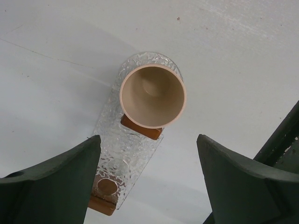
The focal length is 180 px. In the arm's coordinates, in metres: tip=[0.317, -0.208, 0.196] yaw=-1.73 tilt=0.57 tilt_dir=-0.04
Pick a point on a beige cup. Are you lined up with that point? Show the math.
Beige cup: pixel (153, 95)
Spot straight below the gripper: (158, 92)
Error right in the image ≈ -0.008 m
Error up in the image ≈ -0.006 m
Image right, in the arm's axes = (cos(yaw), sin(yaw)) = (cos(-1.73), sin(-1.73)) = (-0.159, -0.987)
Image up, in the arm's axes = (-sin(yaw), cos(yaw)) = (0.987, -0.159)
Move = error right × image right + error up × image up = -0.008 × (-0.159, -0.987) + (-0.006) × (0.987, -0.159) = (-0.005, 0.009) m
New position = tip + move = (0.317, -0.208) + (-0.005, 0.009) = (0.312, -0.199) m
Distance to move = √((-0.005)² + 0.009²) = 0.010 m
Lined up (within 0.02 m)? 0.010 < 0.02, so yes
